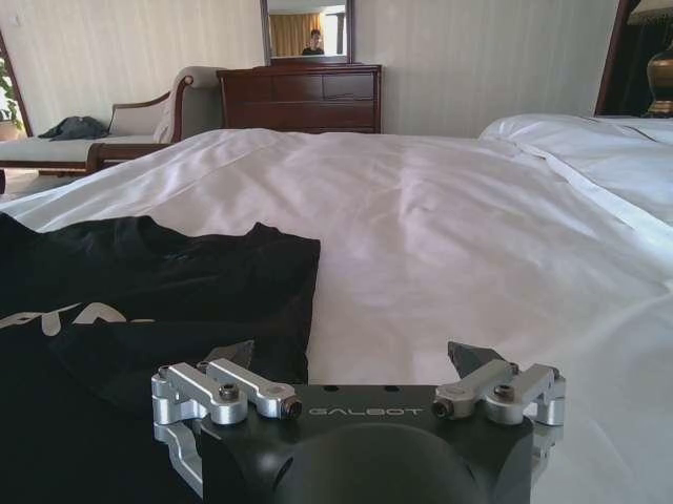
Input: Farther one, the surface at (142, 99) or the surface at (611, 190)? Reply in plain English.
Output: As for the surface at (142, 99) and the surface at (611, 190), the farther away is the surface at (142, 99).
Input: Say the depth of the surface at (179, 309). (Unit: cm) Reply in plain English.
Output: The camera is separated from the surface at (179, 309) by 37.2 centimeters.
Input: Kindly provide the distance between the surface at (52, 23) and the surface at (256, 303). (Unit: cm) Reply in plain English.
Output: The straight-line distance between the surface at (52, 23) and the surface at (256, 303) is 431.2 centimeters.
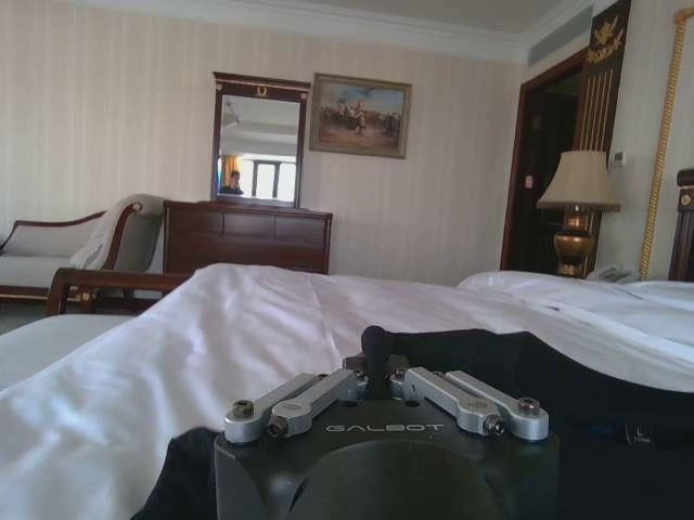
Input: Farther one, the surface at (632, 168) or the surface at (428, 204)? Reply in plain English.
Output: As for the surface at (632, 168) and the surface at (428, 204), the farther away is the surface at (428, 204).
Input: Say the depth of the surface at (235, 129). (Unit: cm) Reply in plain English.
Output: The camera is separated from the surface at (235, 129) by 335.7 centimeters.
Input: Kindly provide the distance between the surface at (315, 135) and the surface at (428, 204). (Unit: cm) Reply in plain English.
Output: The straight-line distance between the surface at (315, 135) and the surface at (428, 204) is 111.6 centimeters.
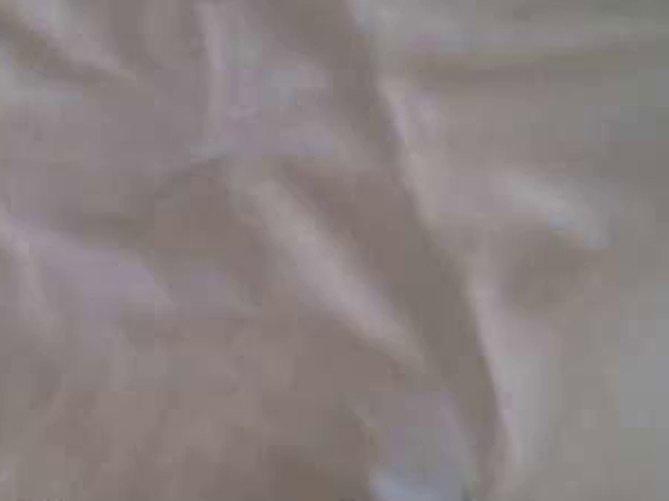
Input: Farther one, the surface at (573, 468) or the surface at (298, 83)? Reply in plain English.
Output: As for the surface at (573, 468) and the surface at (298, 83), the farther away is the surface at (298, 83).
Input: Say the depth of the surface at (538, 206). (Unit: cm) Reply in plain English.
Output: The camera is separated from the surface at (538, 206) by 27.1 centimeters.
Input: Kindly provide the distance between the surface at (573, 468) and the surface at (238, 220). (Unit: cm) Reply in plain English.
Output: The straight-line distance between the surface at (573, 468) and the surface at (238, 220) is 17.3 centimeters.
